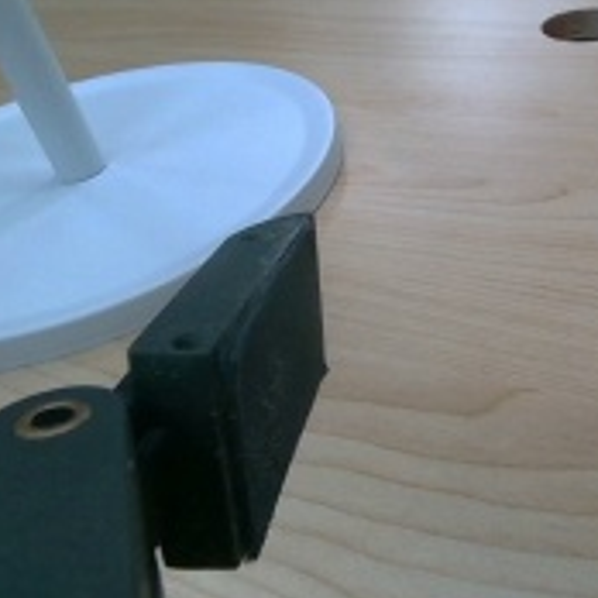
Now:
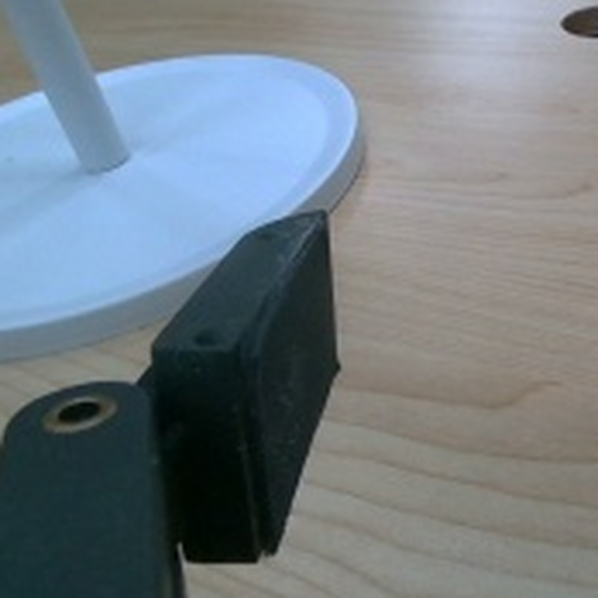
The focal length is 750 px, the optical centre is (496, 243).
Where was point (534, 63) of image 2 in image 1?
[514, 67]
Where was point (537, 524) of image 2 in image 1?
[512, 532]
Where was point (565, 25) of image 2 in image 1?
[545, 29]
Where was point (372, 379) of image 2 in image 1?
[348, 388]
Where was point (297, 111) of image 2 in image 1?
[275, 118]
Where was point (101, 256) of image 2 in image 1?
[75, 266]
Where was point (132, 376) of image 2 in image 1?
[107, 383]
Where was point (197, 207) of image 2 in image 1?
[173, 217]
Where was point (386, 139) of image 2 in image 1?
[365, 145]
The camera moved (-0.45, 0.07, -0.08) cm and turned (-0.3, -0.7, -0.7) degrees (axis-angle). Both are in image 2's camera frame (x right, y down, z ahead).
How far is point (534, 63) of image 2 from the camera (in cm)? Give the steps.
Same point in image 1: (514, 67)
Lens distortion: small
With the camera's turn undone = (514, 67) rotated by (0.3, 0.7, 0.7) degrees = (525, 63)
Shift in x = 525 − 534 = -9 px, too small to triangulate
Depth by eye ≈ 37.0 cm
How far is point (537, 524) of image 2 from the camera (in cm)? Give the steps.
Same point in image 1: (512, 532)
Lens distortion: small
With the camera's turn undone = (512, 532) rotated by (0.3, 0.7, 0.7) degrees = (518, 528)
Shift in x = 518 − 537 = -19 px
Pixels from centre = 518 − 496 = 22 px
Depth = (focal length × move right − pixels from centre × move ahead) / shift = (750 × (-0.45) − 22 × (-0.08)) / (-19) = (-337.5 − (-1.76)) / (-19) = -335.74 / (-19) = 17.7 cm
